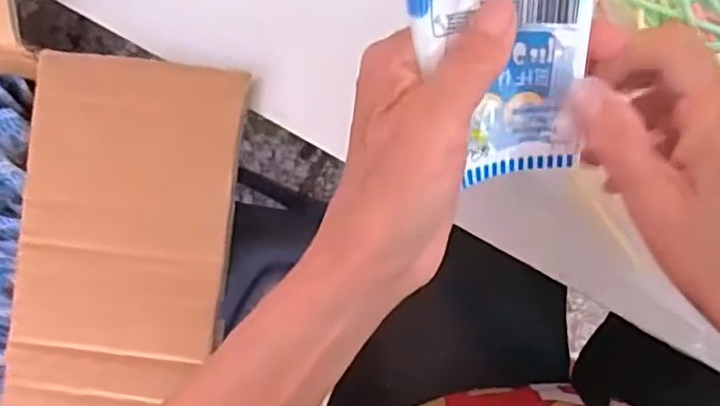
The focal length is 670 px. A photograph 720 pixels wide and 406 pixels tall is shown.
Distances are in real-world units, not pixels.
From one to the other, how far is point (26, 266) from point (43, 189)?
0.045m

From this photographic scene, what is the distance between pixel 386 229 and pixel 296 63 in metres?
0.200

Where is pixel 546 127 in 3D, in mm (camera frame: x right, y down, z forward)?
(80, -32, 280)

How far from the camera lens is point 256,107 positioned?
40.2 centimetres

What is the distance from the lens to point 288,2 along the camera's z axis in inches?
16.84

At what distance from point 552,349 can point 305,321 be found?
322 mm

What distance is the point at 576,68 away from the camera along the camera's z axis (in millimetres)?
264

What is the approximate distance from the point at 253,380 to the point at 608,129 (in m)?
0.170

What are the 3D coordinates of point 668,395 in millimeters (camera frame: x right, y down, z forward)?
(230, 142, 463)

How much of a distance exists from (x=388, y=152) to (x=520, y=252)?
0.478ft

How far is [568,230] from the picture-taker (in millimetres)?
357

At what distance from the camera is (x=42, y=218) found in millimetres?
414

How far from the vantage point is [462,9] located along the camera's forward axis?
254mm

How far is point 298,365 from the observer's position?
26.6cm

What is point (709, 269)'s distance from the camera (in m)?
0.230

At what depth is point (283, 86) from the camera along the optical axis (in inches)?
16.14

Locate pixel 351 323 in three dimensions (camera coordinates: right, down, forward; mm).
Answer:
(-2, 48, 265)
